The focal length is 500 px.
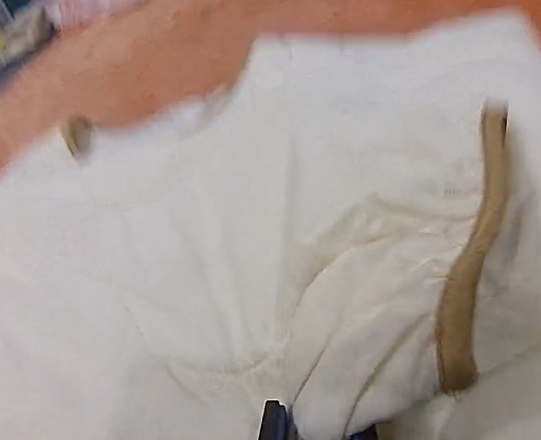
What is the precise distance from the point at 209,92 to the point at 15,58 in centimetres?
141.5

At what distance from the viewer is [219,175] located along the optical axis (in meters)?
0.249

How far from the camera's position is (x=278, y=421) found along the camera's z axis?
0.105 m

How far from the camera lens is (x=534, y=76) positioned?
19.6cm

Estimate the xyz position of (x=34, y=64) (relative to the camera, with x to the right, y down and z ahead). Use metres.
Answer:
(-0.517, -0.353, 0.983)

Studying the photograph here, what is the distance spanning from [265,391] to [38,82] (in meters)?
0.839

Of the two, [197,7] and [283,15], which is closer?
[283,15]

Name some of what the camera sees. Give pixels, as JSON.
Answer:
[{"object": "tan strap", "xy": [473, 252]}]

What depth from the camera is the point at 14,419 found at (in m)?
0.178

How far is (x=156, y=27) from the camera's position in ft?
2.397

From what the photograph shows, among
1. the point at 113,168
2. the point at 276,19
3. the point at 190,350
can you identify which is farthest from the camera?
the point at 276,19

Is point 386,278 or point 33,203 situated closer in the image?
point 386,278

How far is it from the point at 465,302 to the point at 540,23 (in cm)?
30.3

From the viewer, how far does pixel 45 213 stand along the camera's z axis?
0.298 meters

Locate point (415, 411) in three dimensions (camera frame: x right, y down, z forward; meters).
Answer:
(0.040, 0.052, 0.127)

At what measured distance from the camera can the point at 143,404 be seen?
0.531 ft

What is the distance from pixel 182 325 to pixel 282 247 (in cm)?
4.8

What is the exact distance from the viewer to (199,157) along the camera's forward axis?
0.895 feet
